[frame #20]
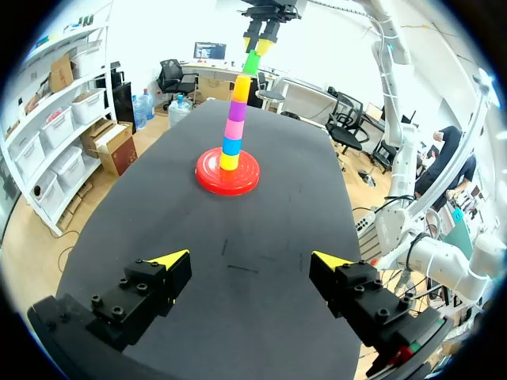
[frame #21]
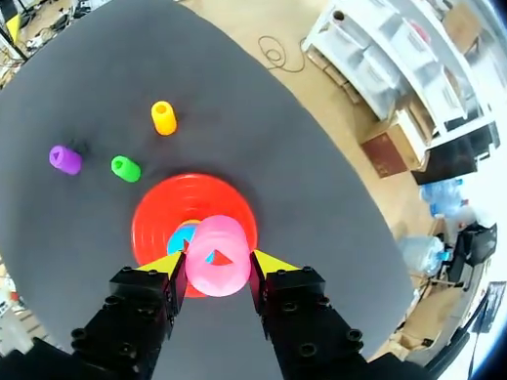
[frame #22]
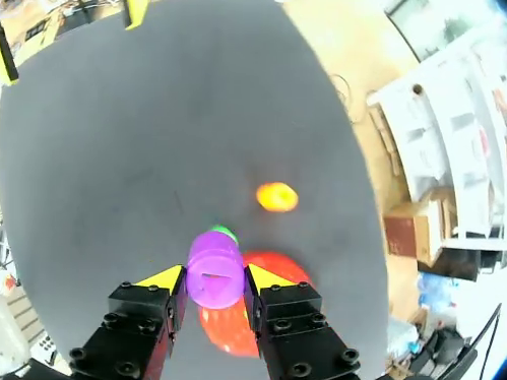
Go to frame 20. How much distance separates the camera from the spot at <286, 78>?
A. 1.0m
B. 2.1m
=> B
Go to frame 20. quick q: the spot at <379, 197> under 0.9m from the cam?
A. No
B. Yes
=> A
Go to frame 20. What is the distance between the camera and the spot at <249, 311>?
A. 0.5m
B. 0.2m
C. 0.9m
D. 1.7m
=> B
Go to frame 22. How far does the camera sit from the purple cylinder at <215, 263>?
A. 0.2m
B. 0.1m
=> B
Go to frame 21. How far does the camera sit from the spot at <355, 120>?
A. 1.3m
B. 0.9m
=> A
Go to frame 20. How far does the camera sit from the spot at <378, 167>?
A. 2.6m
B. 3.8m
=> A
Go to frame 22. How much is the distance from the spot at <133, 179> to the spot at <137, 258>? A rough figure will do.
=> 0.1m
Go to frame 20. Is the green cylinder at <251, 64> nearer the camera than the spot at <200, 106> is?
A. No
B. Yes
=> B
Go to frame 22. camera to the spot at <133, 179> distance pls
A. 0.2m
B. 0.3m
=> B
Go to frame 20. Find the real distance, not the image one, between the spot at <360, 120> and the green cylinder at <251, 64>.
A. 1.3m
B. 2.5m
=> B
